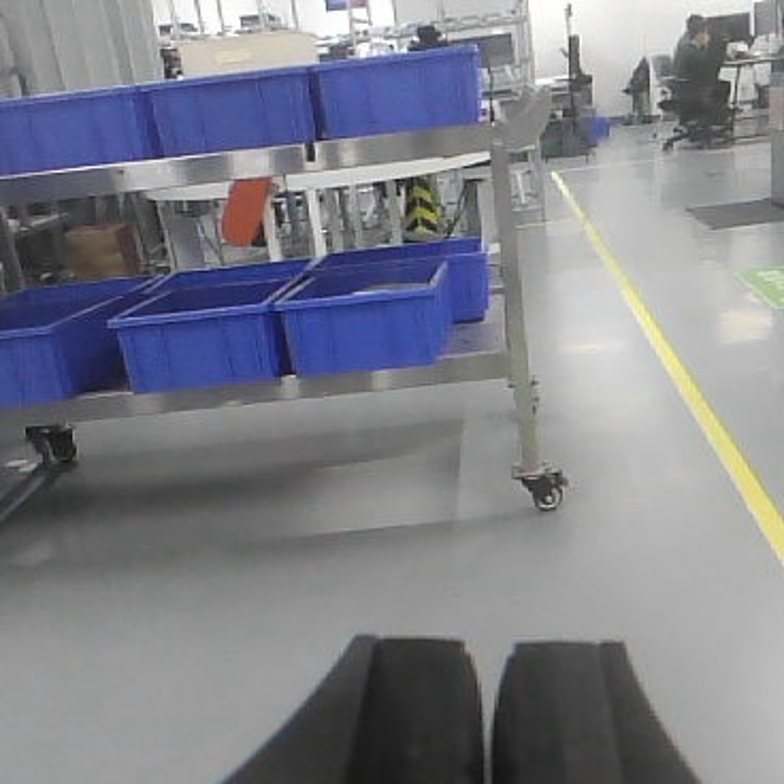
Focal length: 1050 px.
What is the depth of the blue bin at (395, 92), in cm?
220.9
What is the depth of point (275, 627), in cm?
206.9
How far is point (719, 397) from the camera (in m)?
3.004
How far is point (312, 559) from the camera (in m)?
2.335
